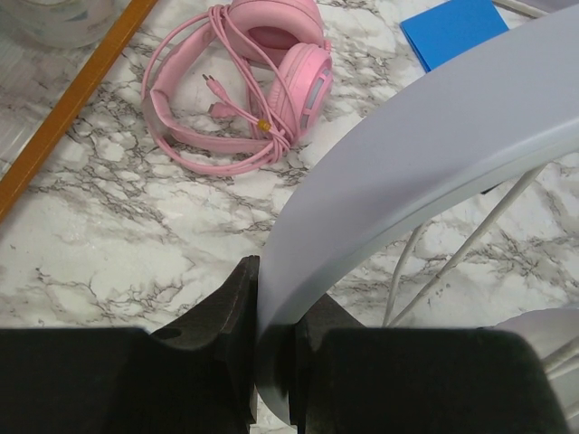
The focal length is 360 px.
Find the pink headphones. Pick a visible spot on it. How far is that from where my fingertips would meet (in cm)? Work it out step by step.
Where the fingertips would meet: at (276, 266), depth ≈ 14.9 cm
Pink headphones: at (278, 33), depth ≈ 37.9 cm
Ahead = object depth - fingertip depth = 37.9 - 14.9 = 23.0 cm
Right of the fingertips ≈ -0.9 cm
Down from the fingertips ≈ -22.1 cm
Straight-line distance = sqrt(ahead^2 + right^2 + down^2) = sqrt(23.0^2 + (-0.9)^2 + (-22.1)^2) = 31.9 cm
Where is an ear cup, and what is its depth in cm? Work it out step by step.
Location: (306, 65)
Edge pixels: (285, 121), (319, 47)
Size in pixels = sqrt((319 - 285)^2 + (121 - 47)^2) = 81 px
Real size ≈ 8.1 cm
Depth = focal length * real size / size in pixels = 360 * 8.1 / 81 = 36.0 cm
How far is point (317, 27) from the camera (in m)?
0.363
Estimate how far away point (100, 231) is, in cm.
38.3
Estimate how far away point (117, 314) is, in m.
0.379
